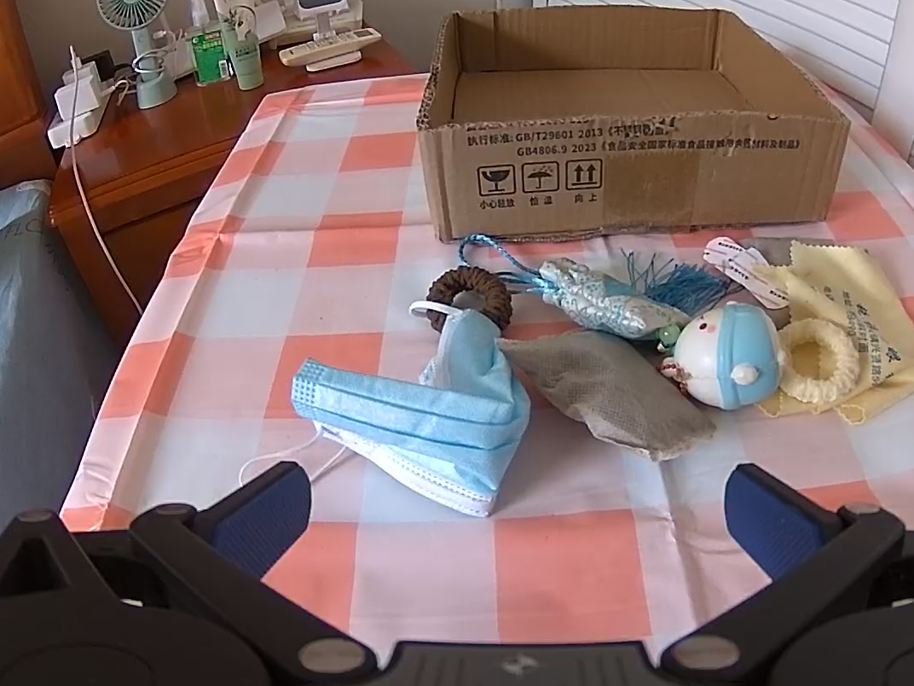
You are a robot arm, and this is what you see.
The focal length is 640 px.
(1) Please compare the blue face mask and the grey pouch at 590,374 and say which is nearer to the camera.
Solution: the blue face mask
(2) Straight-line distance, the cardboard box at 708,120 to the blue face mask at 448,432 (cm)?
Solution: ~22.2cm
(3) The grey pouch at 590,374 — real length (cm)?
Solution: ~7.7cm
